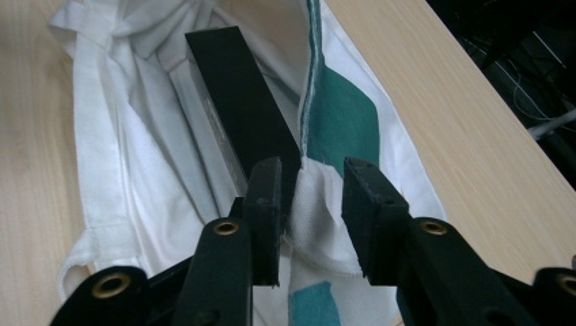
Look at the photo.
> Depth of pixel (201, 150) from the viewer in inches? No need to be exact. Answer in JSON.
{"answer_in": 10}
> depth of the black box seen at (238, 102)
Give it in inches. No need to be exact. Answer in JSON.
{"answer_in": 9}
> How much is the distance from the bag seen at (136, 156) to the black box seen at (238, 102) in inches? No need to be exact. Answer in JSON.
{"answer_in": 3}
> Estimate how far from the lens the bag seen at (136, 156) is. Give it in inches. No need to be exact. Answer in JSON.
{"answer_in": 8}
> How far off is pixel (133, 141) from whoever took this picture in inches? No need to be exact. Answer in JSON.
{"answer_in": 8}
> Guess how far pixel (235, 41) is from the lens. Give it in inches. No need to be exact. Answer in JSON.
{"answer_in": 10}
